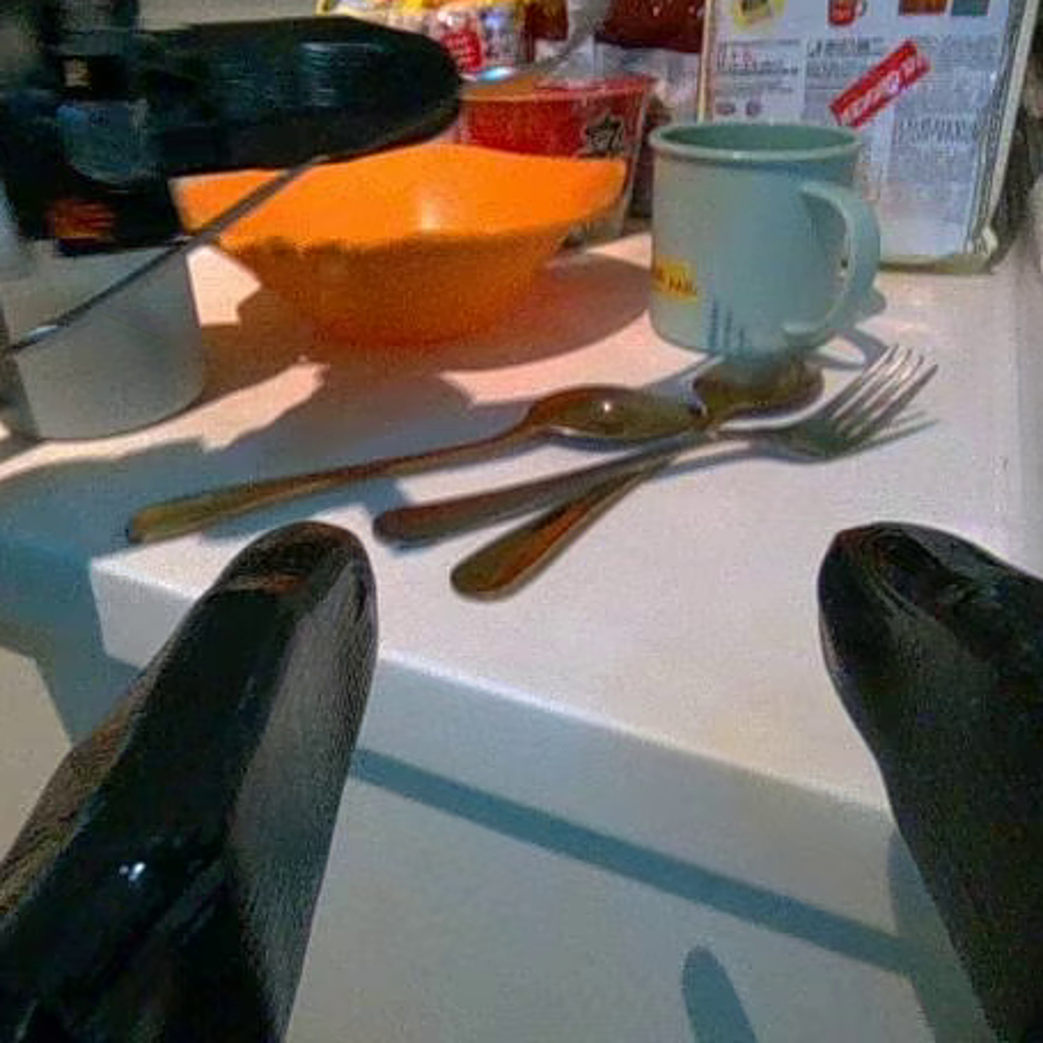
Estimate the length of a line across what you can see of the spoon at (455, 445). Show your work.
Actual size ≈ 17.7 cm
Edge pixels: (139, 510), (674, 401)
Size in pixels = sqrt((674 - 139)^2 + (510 - 401)^2) = 546 px
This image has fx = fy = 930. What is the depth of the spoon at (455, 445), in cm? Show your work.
Distance from the camera = focal length * actual size / size in pixels = 930 * 17.7 / 546 = 30.1 cm
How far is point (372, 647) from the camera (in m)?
0.11
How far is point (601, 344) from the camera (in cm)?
38.3
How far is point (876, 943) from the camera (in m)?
0.21
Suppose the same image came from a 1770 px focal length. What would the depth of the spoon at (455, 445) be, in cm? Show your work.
Distance from the camera = focal length * actual size / size in pixels = 1770 * 17.7 / 546 = 57.4 cm
